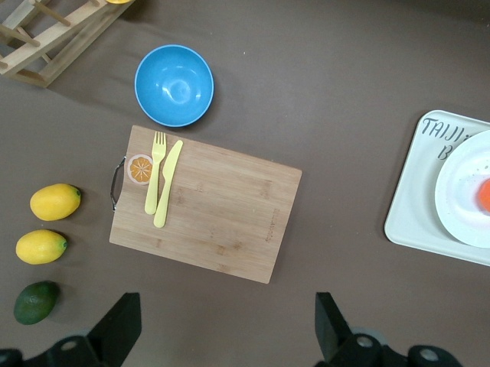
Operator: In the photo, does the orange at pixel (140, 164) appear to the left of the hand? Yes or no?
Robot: Yes
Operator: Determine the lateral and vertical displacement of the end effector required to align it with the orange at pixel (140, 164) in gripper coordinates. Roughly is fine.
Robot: Move the gripper 0.19m left and 0.07m up.
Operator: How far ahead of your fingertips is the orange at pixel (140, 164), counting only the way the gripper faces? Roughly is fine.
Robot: That'd be 0.40m.
